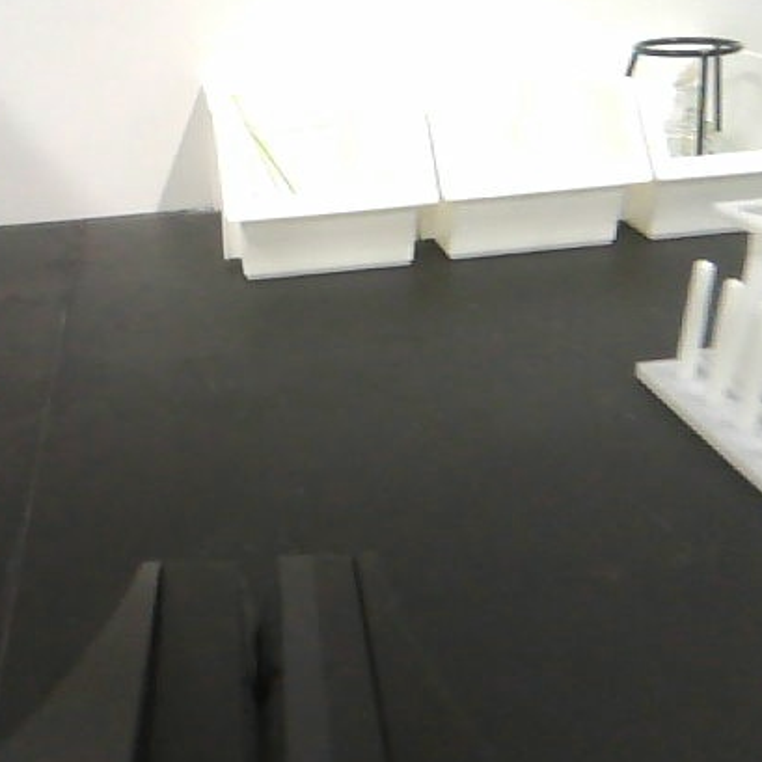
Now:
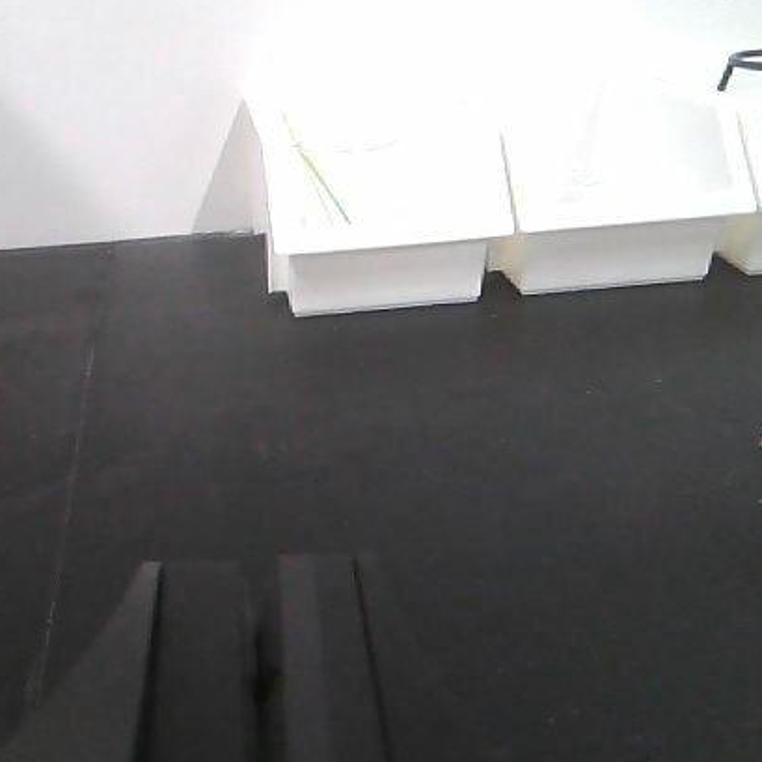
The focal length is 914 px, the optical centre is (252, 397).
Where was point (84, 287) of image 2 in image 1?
[57, 258]
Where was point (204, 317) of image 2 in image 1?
[165, 281]
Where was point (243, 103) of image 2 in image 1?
[201, 89]
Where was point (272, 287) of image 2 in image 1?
[228, 255]
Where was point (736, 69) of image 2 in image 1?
[641, 57]
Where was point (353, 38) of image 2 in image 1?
[301, 30]
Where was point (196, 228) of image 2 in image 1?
[161, 206]
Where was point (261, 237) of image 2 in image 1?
[218, 213]
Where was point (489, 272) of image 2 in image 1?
[422, 240]
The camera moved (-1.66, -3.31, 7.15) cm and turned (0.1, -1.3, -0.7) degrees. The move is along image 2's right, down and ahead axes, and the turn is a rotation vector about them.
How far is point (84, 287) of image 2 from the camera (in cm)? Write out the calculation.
Match in image 1: (57, 258)
Lens distortion: small
Corrected for the turn = (57, 258) rotated by (-0.1, 1.3, 0.7) degrees = (80, 258)
Disparity in y = 258 - 287 = -29 px
Pixels from centre = 258 - 397 = -139 px
Depth = (focal length × move down - pixels from centre × move ahead) / disparity = (914 × (-3.31) - (-139) × 7.15) / (-29) = (-3025.34 - (-993.85)) / (-29) = -2031.49 / (-29) = 70.1 cm
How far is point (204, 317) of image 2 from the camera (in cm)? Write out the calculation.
Match in image 1: (165, 281)
Lens distortion: small
Corrected for the turn = (165, 281) rotated by (-0.1, 1.3, 0.7) degrees = (187, 282)
Disparity in y = 282 - 317 = -35 px
Pixels from centre = 282 - 397 = -115 px
Depth = (focal length × move down - pixels from centre × move ahead) / disparity = (914 × (-3.31) - (-115) × 7.15) / (-35) = (-3025.34 - (-822.25)) / (-35) = -2203.09 / (-35) = 62.9 cm
